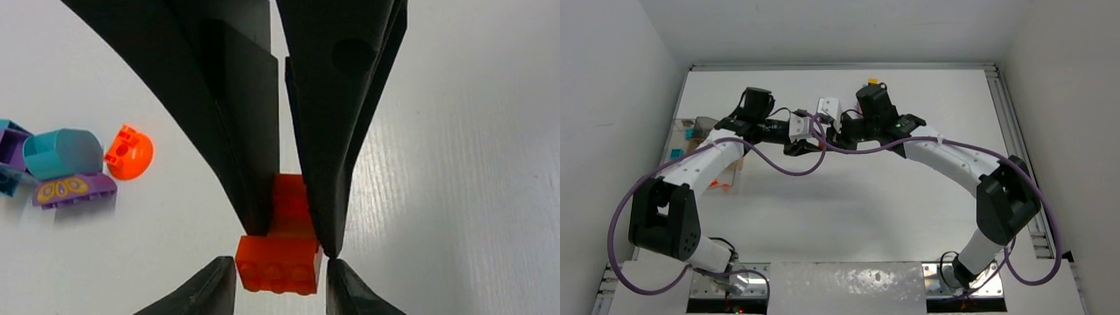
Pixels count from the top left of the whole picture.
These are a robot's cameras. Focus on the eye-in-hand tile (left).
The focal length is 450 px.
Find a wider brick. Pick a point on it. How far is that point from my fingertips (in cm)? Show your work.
Where the fingertips would meet: pixel (277, 269), depth ≈ 14.9 cm
Wider brick: pixel (278, 264), depth ≈ 13.5 cm
Ahead = object depth - fingertip depth = 13.5 - 14.9 = -1.4 cm
Right of the fingertips ≈ 0.1 cm
Down from the fingertips ≈ -0.3 cm
Total distance = √(ahead² + right² + down²) = √((-1.4)² + 0.1² + (-0.3)²) = 1.4 cm
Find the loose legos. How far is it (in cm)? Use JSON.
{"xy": [51, 163], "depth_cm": 35.6}
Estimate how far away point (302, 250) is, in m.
0.14
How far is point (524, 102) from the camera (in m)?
0.33
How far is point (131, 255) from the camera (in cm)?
37.4
